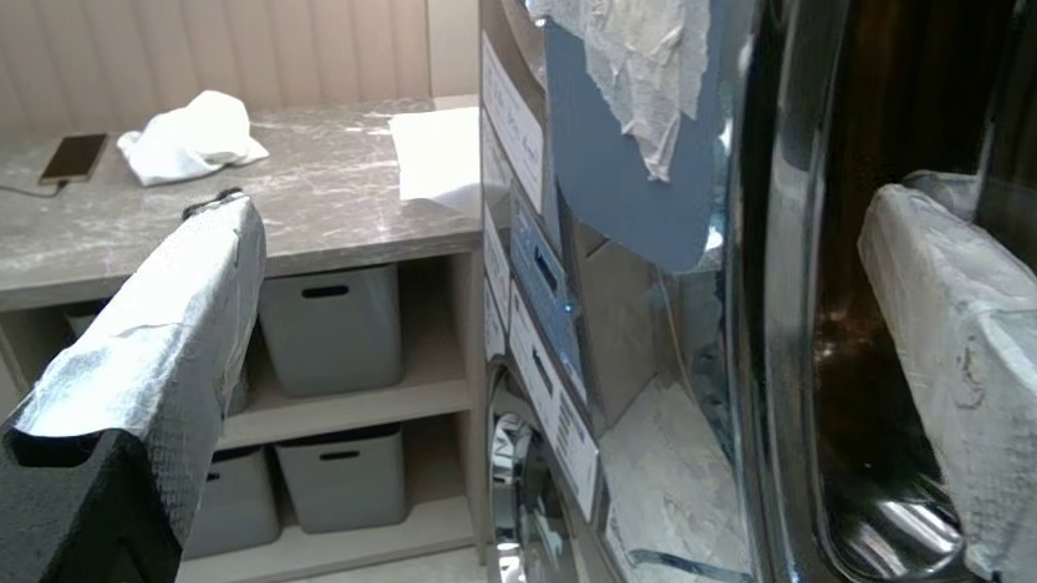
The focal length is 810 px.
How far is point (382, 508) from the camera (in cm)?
169.7
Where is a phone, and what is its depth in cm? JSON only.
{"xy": [74, 156], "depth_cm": 143.9}
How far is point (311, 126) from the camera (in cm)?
152.3
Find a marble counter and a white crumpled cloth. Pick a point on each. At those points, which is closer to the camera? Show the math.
Marble counter: at (74, 231), depth: about 124.8 cm
White crumpled cloth: at (191, 137), depth: about 137.4 cm
Comparison: 124.8 < 137.4
Closer: marble counter
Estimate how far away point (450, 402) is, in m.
1.513
